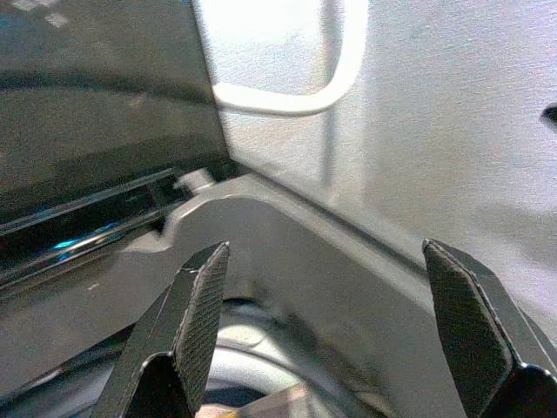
estimated depth of the point at (39, 364)	9.5 inches
estimated depth of the point at (232, 323)	11.5 inches
estimated depth of the point at (16, 210)	8.7 inches
estimated depth of the point at (468, 107)	19.8 inches
estimated depth of the point at (204, 200)	9.6 inches
